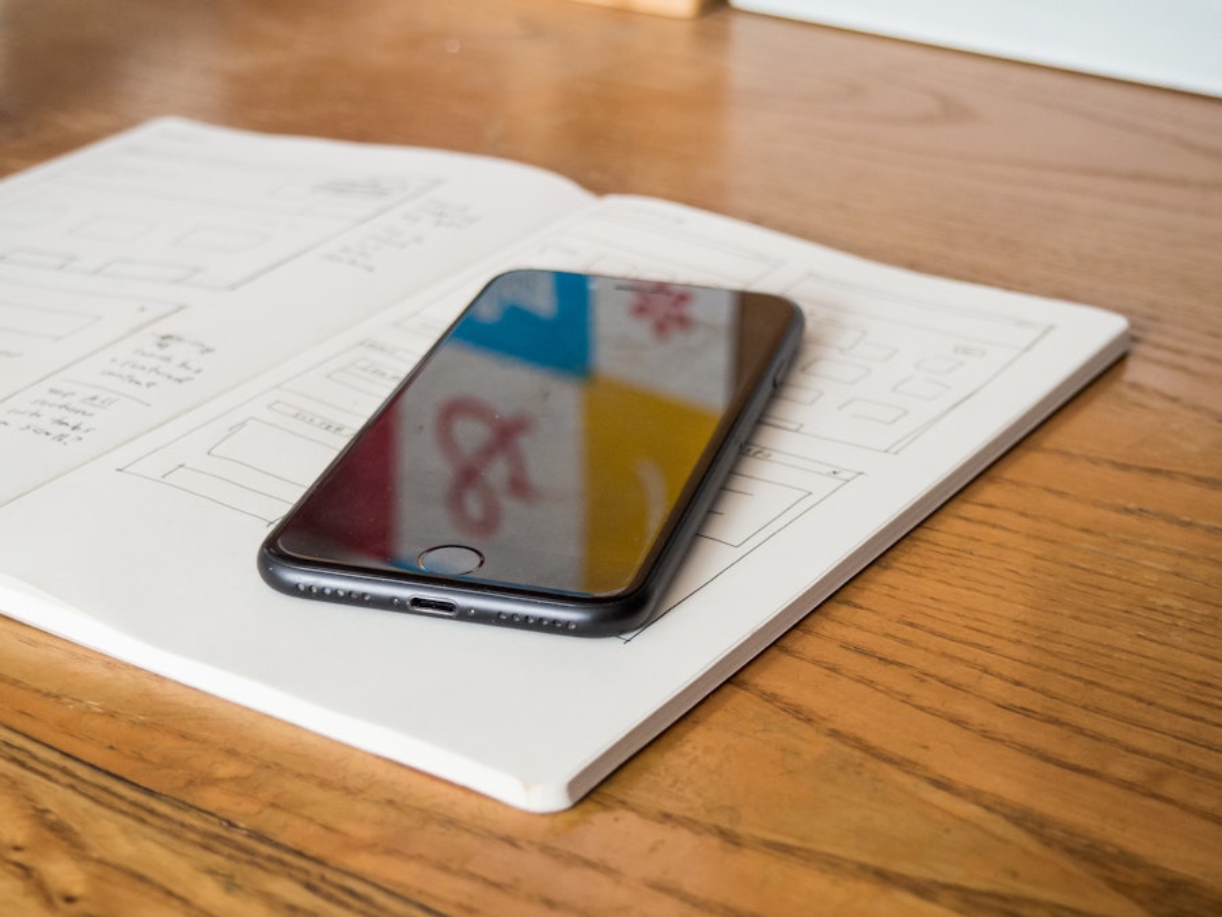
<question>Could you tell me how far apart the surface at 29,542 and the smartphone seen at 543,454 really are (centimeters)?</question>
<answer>It's about 10.0 cm.</answer>
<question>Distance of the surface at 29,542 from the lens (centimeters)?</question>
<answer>The camera is 41.1 cm from the surface at 29,542.</answer>
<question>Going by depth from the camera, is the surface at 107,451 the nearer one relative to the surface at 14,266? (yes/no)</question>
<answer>yes</answer>
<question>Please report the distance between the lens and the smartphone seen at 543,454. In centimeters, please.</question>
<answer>I'd estimate 41.5 cm.</answer>
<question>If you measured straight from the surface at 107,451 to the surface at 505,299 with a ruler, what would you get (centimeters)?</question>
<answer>The distance is about 9.3 cm.</answer>
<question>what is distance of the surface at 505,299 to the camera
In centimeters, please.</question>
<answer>The camera is 47.5 cm from the surface at 505,299.</answer>
